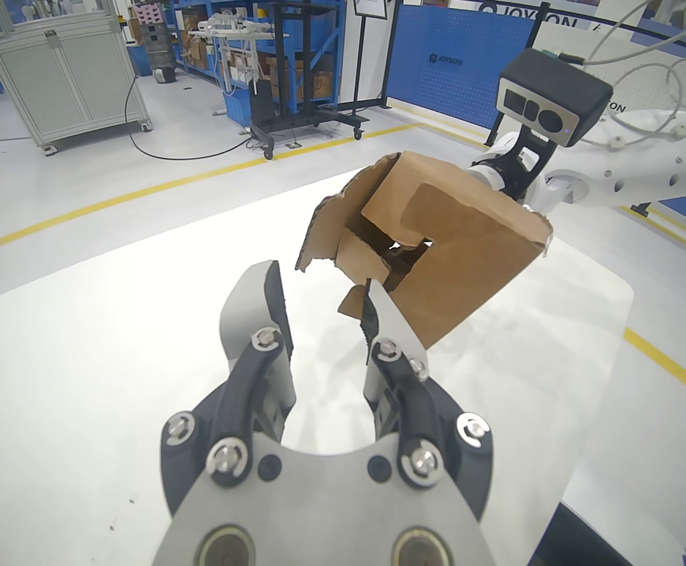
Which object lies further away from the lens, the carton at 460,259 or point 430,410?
I'd go with the carton at 460,259.
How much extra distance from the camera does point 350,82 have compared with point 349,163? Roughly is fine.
About 81 centimeters.
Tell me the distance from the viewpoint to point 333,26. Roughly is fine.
I'd say 242 centimeters.
